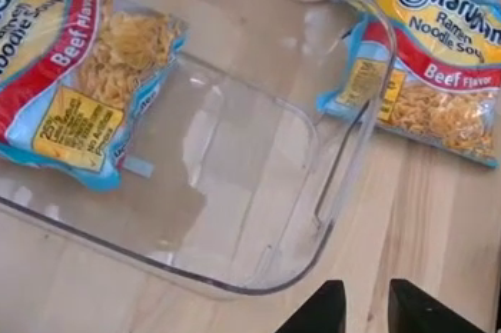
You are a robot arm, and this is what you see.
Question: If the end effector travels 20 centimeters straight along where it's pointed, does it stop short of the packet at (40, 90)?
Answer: No.

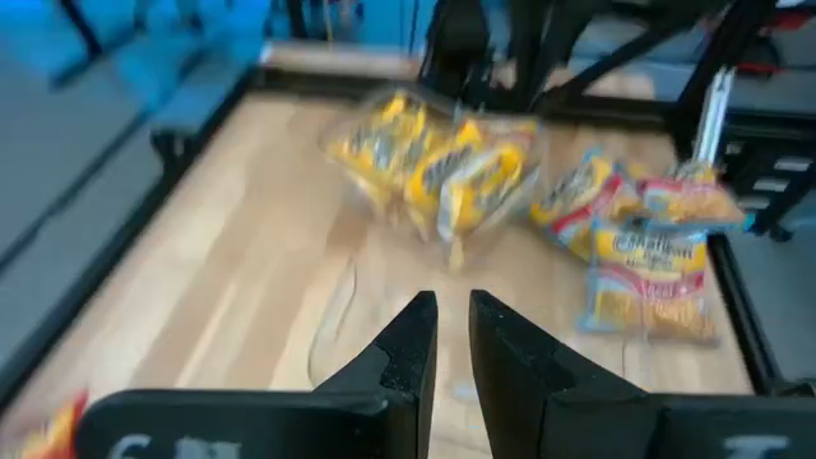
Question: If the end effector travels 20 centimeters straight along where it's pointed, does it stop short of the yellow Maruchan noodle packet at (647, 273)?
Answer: Yes.

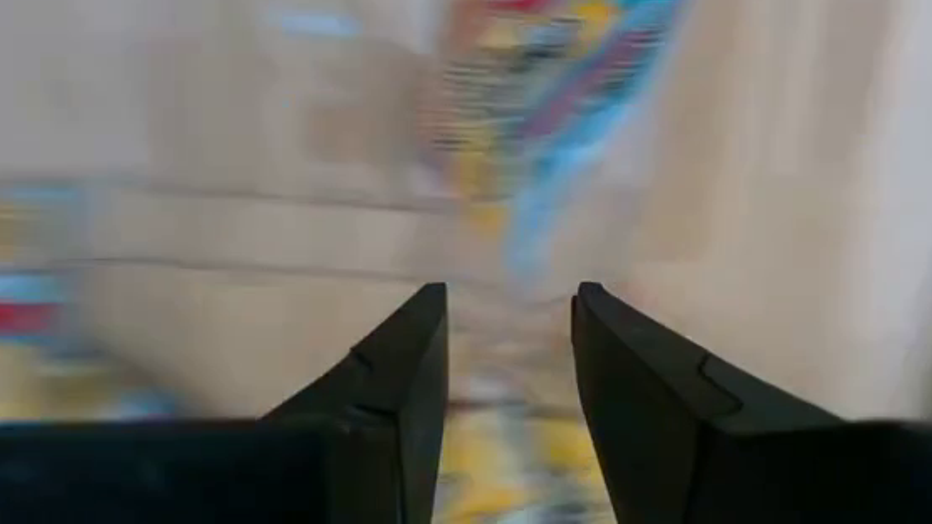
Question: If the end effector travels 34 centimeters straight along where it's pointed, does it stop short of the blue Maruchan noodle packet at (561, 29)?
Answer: No.

